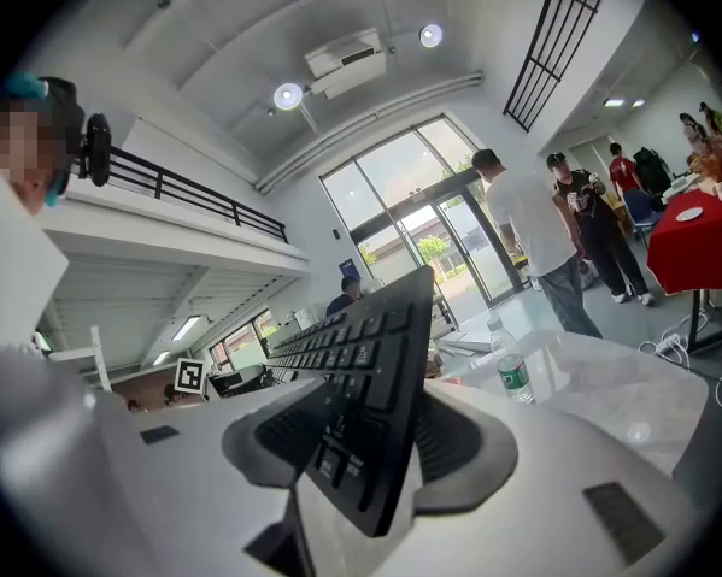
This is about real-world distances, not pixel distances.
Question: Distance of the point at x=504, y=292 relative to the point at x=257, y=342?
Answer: 5.63 m

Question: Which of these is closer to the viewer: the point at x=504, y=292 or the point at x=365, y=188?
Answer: the point at x=504, y=292

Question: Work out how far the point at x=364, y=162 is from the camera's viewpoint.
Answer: 3.64 m

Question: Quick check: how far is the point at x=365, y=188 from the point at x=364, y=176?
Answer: 0.31 m

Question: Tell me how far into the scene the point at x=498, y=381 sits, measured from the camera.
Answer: 0.43 m

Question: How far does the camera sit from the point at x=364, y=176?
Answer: 3.60 m

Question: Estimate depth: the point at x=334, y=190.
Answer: 3.78 m

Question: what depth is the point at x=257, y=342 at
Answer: 4.17 m

